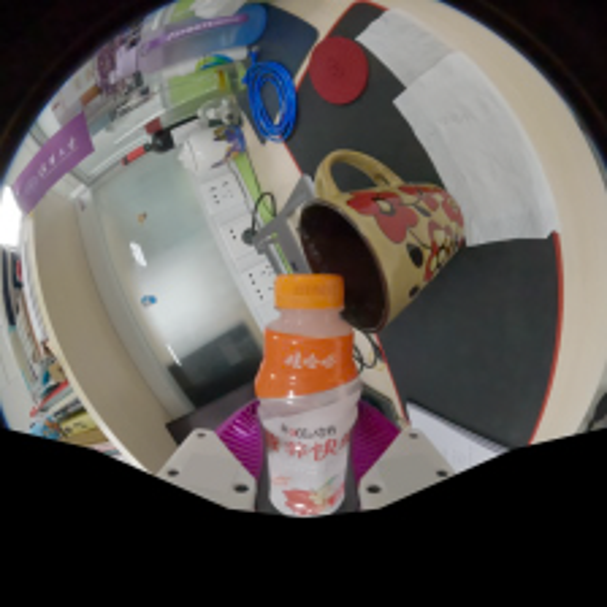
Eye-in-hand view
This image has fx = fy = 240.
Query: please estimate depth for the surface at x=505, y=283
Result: I'd estimate 12.4 centimetres.
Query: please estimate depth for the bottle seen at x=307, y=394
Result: I'd estimate 9.6 centimetres.
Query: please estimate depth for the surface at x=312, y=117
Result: I'd estimate 21.2 centimetres.
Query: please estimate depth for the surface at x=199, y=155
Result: I'd estimate 35.8 centimetres.
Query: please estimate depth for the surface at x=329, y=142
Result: I'd estimate 21.9 centimetres.
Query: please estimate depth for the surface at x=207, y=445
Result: I'd estimate 8.0 centimetres.
